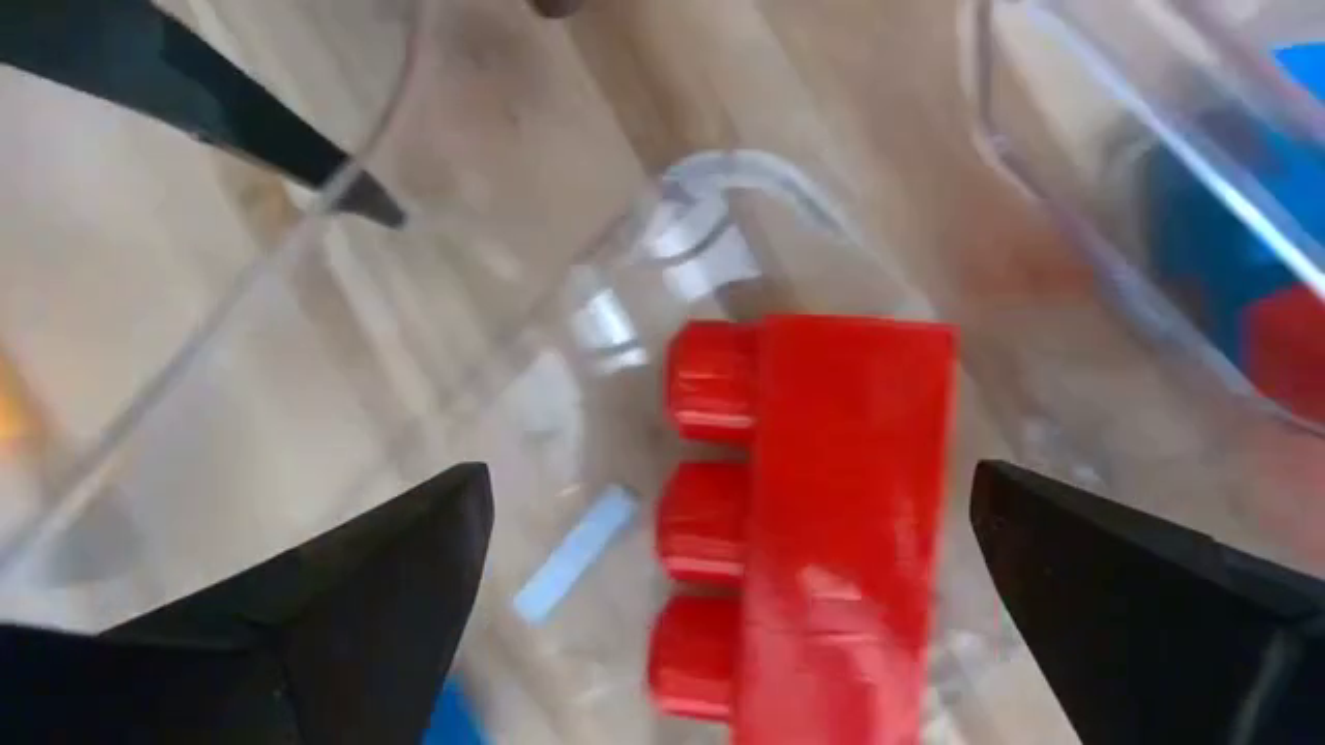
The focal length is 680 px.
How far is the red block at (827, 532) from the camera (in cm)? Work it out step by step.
Physical size ≈ 5.7 cm
Edges: (658, 520), (935, 540)
Size in the image = √((935 − 658)² + (540 − 520)²) = 278 px
Distance = focal length × physical size / size in the image = 680 × 5.7 / 278 = 13.9 cm
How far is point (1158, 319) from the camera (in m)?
0.16
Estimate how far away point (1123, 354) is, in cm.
16.2
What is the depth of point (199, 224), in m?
0.19
